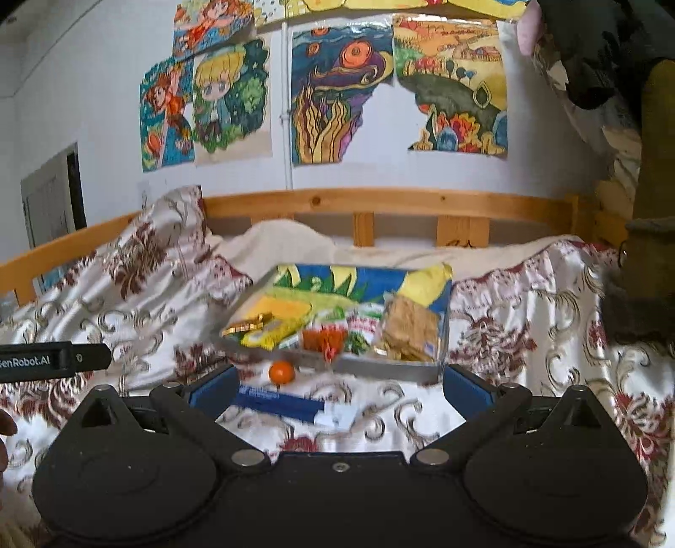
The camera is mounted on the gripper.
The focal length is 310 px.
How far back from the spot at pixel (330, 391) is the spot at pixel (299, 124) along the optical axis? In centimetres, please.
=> 31.8 centimeters.
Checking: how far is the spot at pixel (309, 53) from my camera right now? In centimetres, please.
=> 61.9 centimeters.
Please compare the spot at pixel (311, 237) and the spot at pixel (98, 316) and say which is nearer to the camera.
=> The spot at pixel (98, 316).
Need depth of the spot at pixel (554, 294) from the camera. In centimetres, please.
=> 41.6 centimeters.
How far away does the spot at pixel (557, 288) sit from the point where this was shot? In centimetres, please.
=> 41.5 centimeters.
